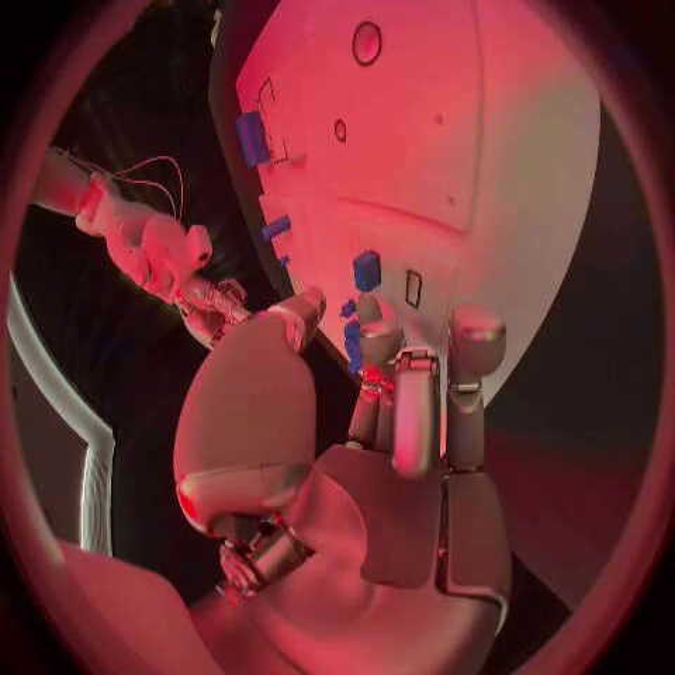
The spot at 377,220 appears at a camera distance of 0.130 metres.
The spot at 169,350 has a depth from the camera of 1.021 metres.
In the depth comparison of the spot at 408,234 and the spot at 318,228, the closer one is the spot at 408,234.
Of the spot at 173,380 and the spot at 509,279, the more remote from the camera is the spot at 173,380.
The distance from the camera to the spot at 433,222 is 0.097 metres.
